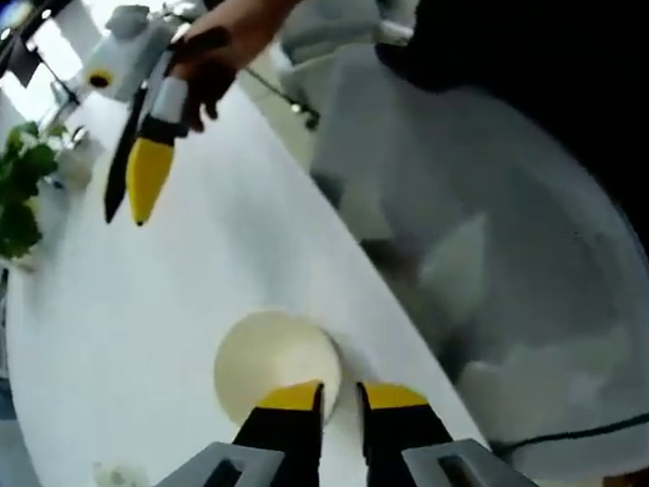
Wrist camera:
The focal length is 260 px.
[request] Next, the distance between the desk at pixel (147, 325) and the spot at (426, 305).
[reply] Around 32.6 centimetres.
[request] Distance of the spot at (213, 321) from the lens?
[reply] That's 25.4 centimetres.
[request] Is the spot at (313, 172) more than 10 centimetres from where the picture was taken? (Y/N)
[reply] Y
[request] Is the desk at pixel (147, 325) at less than 50 centimetres from the camera? (Y/N)
[reply] Y
